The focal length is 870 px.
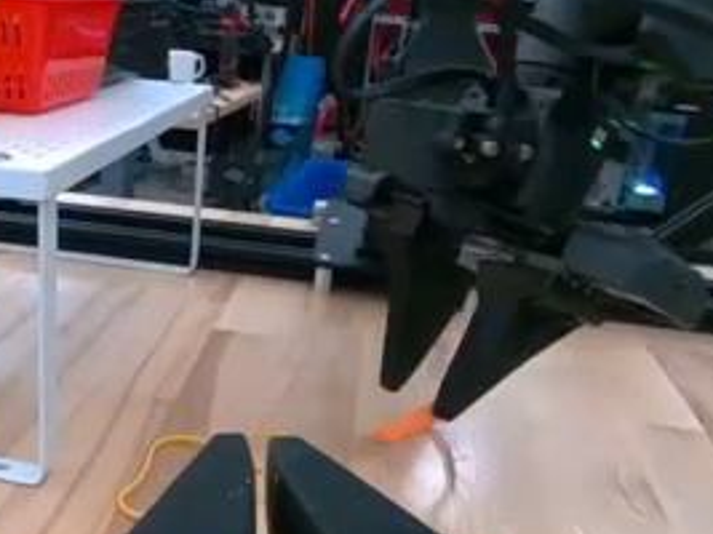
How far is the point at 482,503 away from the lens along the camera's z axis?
1.286 ft

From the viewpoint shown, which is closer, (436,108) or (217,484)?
(217,484)

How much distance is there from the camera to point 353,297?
63.2 centimetres

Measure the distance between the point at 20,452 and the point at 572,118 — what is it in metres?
0.272

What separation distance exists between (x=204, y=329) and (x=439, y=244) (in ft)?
0.600

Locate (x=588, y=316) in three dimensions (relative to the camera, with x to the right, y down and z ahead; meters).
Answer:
(0.095, 0.022, 0.390)

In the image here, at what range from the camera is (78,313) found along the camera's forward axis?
0.536 m

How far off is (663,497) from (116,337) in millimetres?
301

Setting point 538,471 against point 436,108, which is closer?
point 436,108

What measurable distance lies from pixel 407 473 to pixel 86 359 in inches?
7.56

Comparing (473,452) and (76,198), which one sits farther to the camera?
(76,198)

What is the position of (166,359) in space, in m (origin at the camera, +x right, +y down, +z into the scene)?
(-0.109, 0.053, 0.487)

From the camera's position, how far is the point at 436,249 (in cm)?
42.3

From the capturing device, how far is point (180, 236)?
2.174 ft

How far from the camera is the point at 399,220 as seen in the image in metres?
0.416

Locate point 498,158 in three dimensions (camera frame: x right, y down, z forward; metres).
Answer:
(0.053, -0.041, 0.358)

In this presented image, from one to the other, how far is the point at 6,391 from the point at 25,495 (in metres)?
0.098

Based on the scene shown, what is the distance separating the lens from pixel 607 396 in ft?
1.719

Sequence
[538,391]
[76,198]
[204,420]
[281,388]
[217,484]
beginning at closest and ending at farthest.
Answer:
[217,484] → [204,420] → [281,388] → [538,391] → [76,198]

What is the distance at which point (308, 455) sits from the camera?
0.096m

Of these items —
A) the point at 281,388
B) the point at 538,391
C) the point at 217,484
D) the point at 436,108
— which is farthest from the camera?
the point at 538,391

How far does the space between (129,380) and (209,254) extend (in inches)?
8.40

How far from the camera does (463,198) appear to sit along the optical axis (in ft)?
1.243
